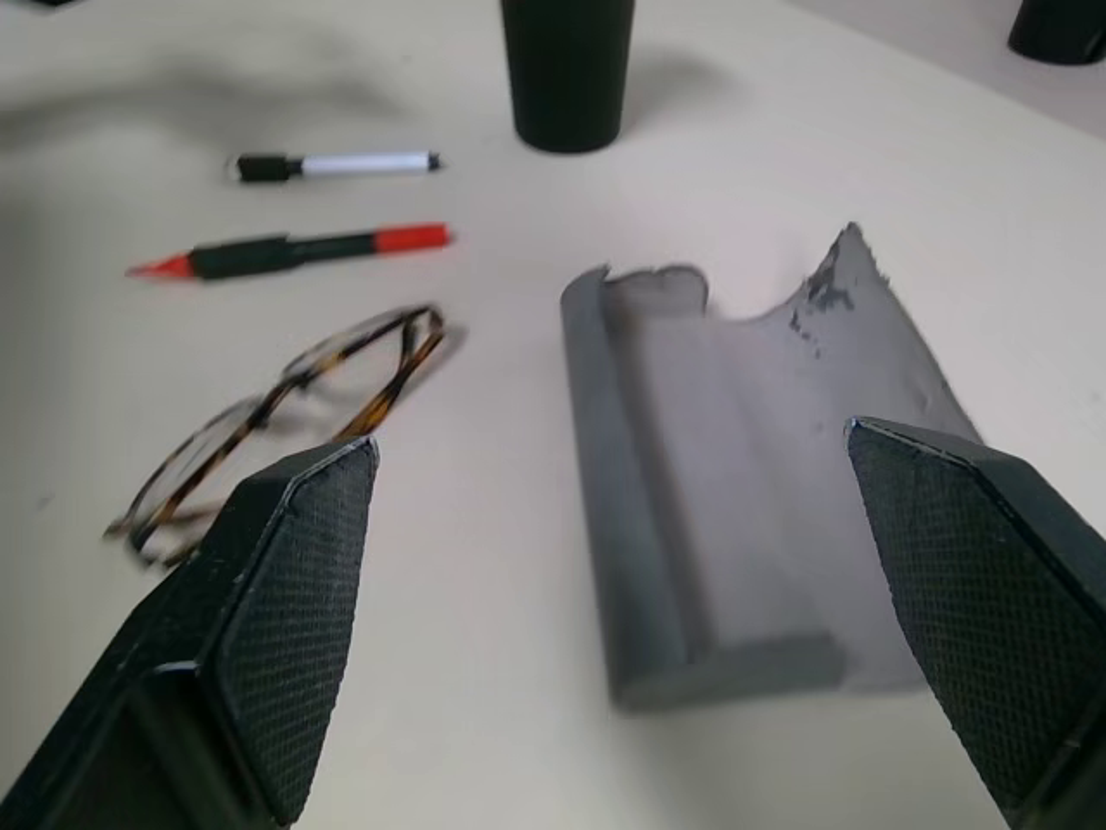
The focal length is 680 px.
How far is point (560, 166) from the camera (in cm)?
36.5
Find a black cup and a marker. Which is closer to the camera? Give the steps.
Black cup: at (565, 44), depth ≈ 32.8 cm
Marker: at (266, 255), depth ≈ 29.8 cm
Compare the depths: 29.8 < 32.8
Closer: marker
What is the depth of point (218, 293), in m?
0.298
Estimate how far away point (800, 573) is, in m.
0.200
